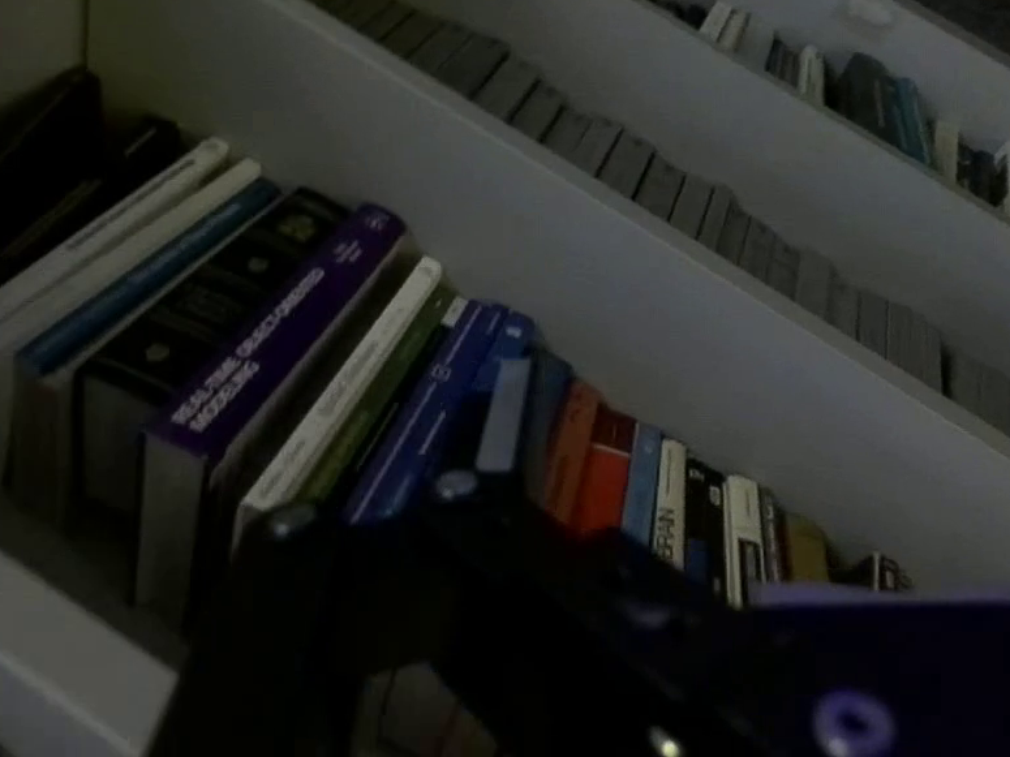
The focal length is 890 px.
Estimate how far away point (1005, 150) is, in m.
1.086
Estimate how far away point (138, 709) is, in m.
0.269
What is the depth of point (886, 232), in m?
0.847
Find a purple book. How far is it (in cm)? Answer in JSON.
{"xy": [202, 429], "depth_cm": 46.8}
